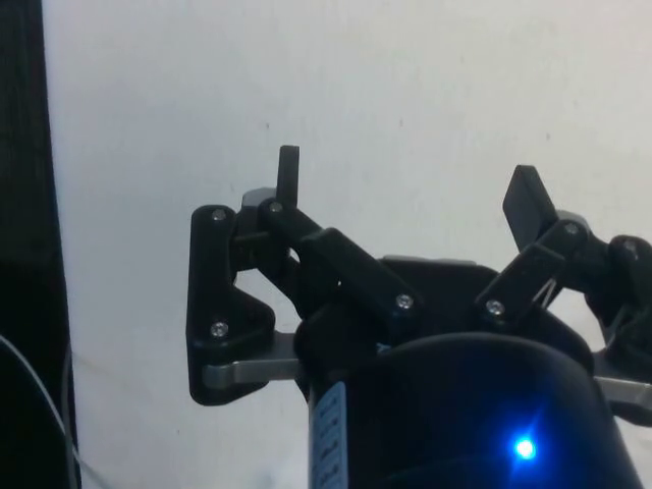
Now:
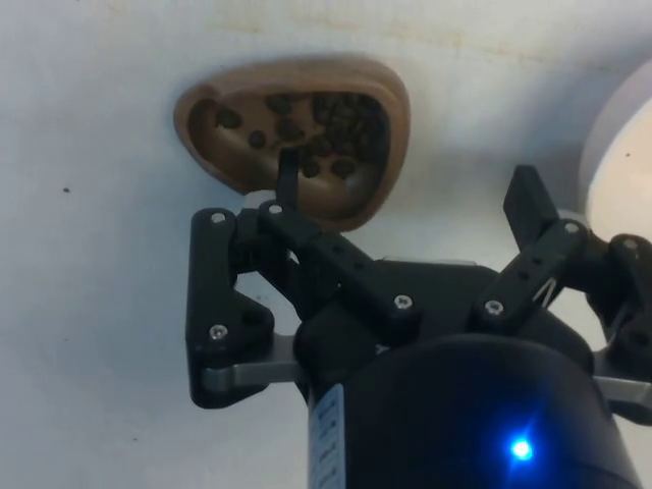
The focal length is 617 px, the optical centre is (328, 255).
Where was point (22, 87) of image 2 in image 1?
out of view
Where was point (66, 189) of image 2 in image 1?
out of view
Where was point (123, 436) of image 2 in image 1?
[260, 121]
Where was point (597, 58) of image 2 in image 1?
out of view
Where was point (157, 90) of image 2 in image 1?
out of view
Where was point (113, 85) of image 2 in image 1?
out of view
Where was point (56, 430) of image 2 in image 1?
[212, 109]
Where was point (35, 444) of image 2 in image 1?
[192, 123]
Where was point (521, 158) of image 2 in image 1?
out of view
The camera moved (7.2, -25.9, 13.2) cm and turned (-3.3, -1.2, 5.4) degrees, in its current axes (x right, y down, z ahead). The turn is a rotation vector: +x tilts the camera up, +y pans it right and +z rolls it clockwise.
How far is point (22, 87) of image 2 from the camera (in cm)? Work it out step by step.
Same point in image 1: out of view, so can't triangulate
Depth by eye ≈ 26.5 cm
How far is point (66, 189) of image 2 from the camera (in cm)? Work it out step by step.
Same point in image 1: out of view, so can't triangulate
Depth by eye ≈ 29.6 cm
